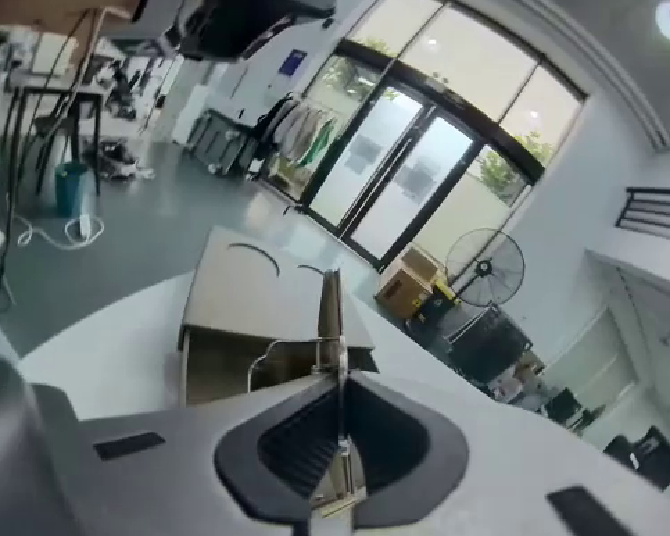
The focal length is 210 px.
How far does the surface at (487, 333) lie from the point of view of this shot (m)? No need to be exact.
Close to 1.9 m.

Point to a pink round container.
I don't see any pink round container in this image.

